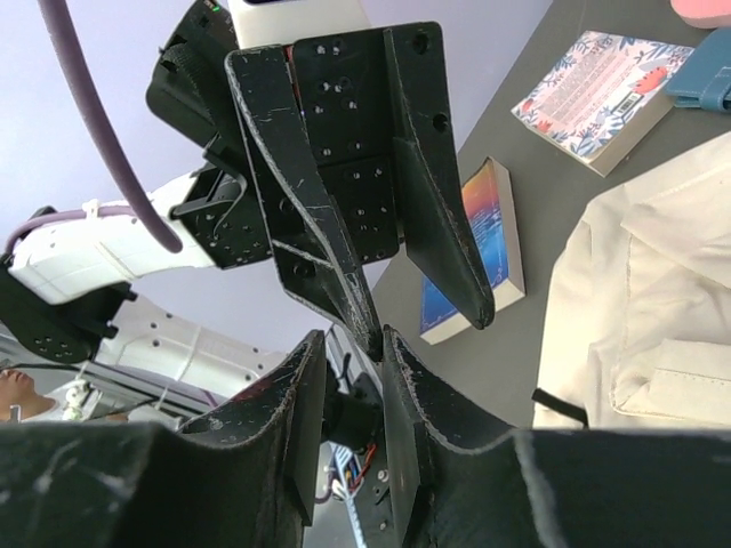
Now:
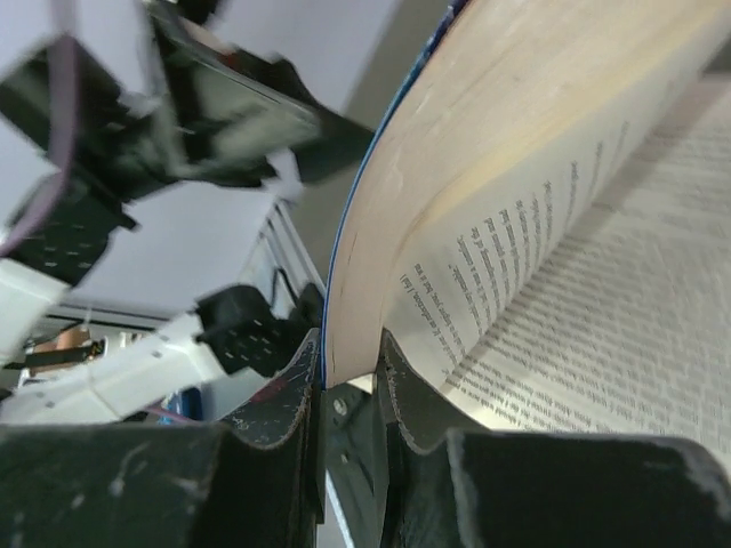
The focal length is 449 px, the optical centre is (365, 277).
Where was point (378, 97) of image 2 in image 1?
hidden
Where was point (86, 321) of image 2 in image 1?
[160, 399]
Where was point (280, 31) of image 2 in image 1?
hidden
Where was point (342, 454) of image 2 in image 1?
[380, 524]
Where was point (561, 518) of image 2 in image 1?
on the gripper
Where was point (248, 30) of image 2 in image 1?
hidden
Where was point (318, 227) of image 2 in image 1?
hidden
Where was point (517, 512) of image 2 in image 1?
on the gripper
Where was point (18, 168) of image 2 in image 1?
hidden
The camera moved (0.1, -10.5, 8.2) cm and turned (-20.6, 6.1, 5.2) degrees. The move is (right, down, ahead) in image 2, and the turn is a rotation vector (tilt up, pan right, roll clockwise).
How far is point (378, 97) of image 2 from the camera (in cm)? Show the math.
Same point in image 1: hidden, so can't triangulate
Depth ≈ 56.0 cm
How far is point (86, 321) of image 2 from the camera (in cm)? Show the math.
Same point in image 1: (160, 399)
Lens distortion: small
Without the rotation = (160, 399) rotated by (20.6, -6.1, -5.2) degrees = (113, 257)
Parallax in y = 257 - 321 = -64 px
Pixels from centre = 257 - 277 = -20 px
Depth = (focal length * move down - pixels from centre * move ahead) / parallax = (449 * (-10.5) - (-20) * 8.2) / (-64) = (-4714.5 - (-164)) / (-64) = -4550.5 / (-64) = 71.1 cm
